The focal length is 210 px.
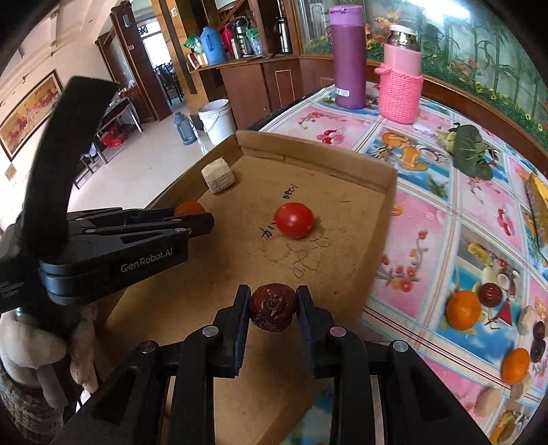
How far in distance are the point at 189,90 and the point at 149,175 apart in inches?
38.90

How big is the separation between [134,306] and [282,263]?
156 mm

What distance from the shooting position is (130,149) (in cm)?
244.3

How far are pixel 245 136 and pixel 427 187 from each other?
0.240 m

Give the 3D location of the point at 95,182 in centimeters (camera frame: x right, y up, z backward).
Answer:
(-254.8, 78.6, -219.2)

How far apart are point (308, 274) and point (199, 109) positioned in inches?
78.48

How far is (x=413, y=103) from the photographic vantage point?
245 millimetres

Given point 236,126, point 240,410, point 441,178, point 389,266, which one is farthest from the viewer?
point 236,126

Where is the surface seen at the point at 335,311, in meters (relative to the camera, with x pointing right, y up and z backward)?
(0.048, -0.056, -0.146)

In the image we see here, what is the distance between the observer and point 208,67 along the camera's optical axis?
1.210m

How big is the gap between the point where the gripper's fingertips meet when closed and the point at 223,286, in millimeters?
59

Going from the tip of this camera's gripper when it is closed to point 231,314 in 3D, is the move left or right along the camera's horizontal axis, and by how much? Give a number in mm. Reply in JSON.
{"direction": "left", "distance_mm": 20}

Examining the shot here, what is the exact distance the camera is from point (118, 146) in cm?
275.8

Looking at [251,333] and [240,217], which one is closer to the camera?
[251,333]

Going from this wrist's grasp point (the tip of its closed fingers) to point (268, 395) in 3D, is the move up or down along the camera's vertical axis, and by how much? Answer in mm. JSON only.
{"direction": "down", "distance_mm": 76}

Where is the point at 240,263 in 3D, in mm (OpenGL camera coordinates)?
(-27, -23, -181)

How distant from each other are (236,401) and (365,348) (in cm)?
11.0

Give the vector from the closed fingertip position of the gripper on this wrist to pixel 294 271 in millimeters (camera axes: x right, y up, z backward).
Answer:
(18, 8, -39)

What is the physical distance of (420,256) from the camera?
0.515 feet

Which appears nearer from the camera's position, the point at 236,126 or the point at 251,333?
the point at 251,333

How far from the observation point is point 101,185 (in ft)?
6.781

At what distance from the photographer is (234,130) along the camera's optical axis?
68.80 inches

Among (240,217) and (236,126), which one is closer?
(240,217)

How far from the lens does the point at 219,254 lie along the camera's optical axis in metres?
0.190

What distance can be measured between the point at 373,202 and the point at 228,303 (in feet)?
0.556

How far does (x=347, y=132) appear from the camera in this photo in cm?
28.2

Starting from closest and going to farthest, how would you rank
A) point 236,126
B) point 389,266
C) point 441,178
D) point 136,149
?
point 389,266 < point 441,178 < point 236,126 < point 136,149
